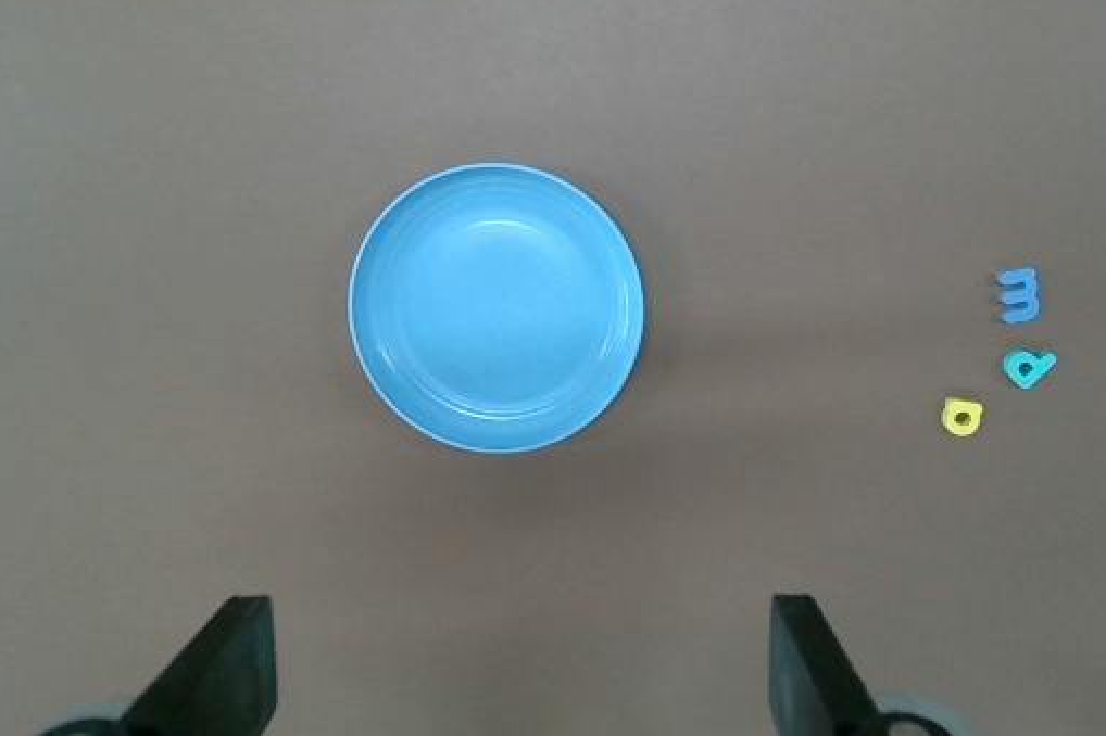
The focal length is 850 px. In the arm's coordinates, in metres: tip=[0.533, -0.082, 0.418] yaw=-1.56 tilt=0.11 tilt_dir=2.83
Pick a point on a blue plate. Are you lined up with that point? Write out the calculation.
Blue plate: pixel (496, 292)
Where the gripper would land: (584, 268)
Offset right in the picture ~ -0.061 m
Offset up in the picture ~ -0.015 m
Picture right, in the arm's axes = (cos(yaw), sin(yaw)) = (cos(-1.56), sin(-1.56)) = (0.011, -1.000)
Picture up, in the arm's axes = (-sin(yaw), cos(yaw)) = (1.000, 0.011)
Move = offset right * picture right + offset up * picture up = -0.061 * (0.011, -1.000) + (-0.015) * (1.000, 0.011) = (-0.016, 0.061) m
New position = tip + move = (0.533, -0.082) + (-0.016, 0.061) = (0.517, -0.021) m
Length of the move = sqrt((-0.016)**2 + 0.061**2) = 0.063 m
Lined up (within 0.02 m)? 0.063 >= 0.02, so no
